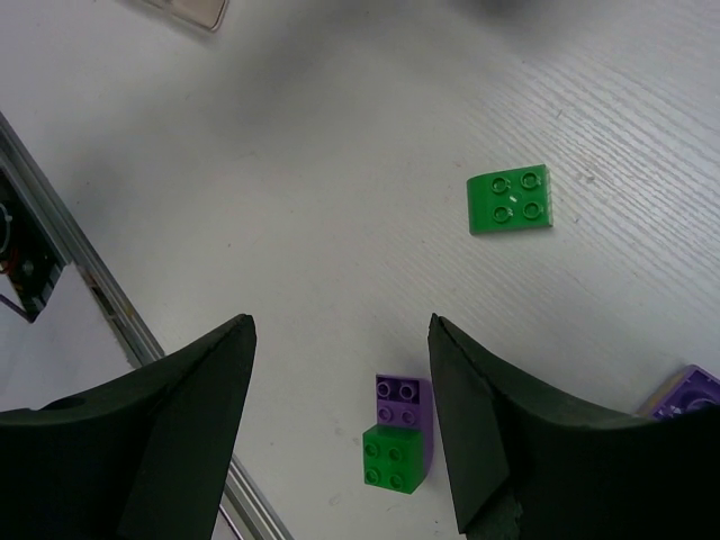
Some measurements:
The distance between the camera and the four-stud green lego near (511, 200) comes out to 9.4in.
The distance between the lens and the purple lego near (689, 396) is 7.9in.
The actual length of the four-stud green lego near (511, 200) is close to 1.8in.
